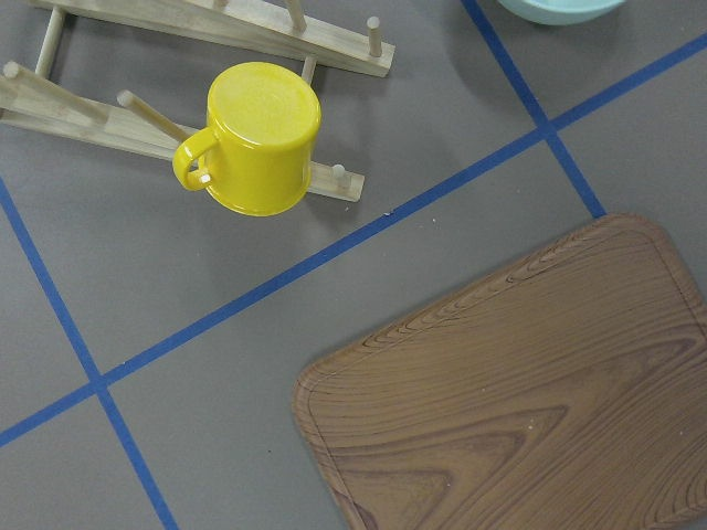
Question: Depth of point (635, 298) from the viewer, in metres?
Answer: 0.365m

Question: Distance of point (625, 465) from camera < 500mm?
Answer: yes

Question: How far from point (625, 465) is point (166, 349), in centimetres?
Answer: 34.8cm

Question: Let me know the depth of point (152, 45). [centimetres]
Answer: 41.5cm

